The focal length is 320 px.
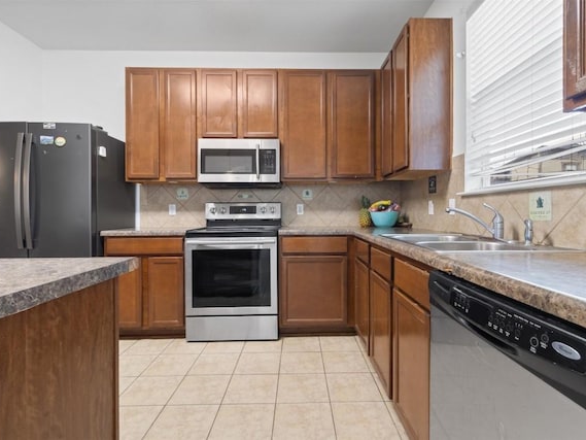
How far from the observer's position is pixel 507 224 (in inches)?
62.6

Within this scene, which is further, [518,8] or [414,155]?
[414,155]

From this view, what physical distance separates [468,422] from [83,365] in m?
1.02

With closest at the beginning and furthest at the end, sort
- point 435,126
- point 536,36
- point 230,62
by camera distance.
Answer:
point 536,36
point 435,126
point 230,62

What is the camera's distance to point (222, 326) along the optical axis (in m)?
2.57

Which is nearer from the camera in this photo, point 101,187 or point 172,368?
point 172,368

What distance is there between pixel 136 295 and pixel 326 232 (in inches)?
62.6

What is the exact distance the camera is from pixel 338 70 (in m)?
2.84

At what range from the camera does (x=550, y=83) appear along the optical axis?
135cm

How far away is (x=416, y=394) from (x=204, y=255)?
1799mm

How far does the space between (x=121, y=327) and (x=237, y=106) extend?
6.75ft

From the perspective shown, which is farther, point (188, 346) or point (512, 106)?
point (188, 346)

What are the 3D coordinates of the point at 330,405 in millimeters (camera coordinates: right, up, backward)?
(195, -974, -1704)

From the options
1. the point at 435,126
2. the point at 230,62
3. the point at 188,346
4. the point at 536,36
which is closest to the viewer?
the point at 536,36

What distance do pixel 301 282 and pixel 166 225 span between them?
1492 millimetres

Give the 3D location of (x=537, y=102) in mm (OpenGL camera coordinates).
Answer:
(1091, 525, -1437)

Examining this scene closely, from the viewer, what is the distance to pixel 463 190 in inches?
79.1

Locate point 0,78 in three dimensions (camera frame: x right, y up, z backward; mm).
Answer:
(-2458, 1186, -2766)

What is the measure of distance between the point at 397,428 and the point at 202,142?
241 cm

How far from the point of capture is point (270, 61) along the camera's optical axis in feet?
10.4

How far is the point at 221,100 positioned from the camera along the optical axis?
284cm

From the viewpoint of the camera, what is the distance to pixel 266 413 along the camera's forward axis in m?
1.64

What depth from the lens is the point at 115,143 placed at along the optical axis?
281cm
